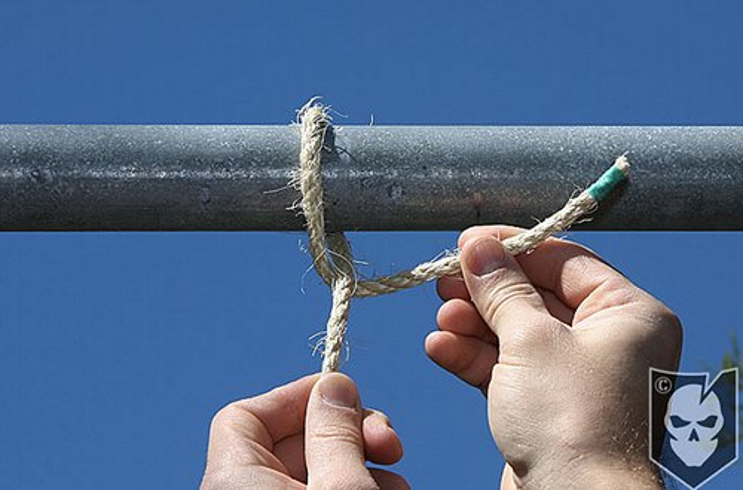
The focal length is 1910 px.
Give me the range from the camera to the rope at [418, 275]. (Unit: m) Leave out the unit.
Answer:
0.859
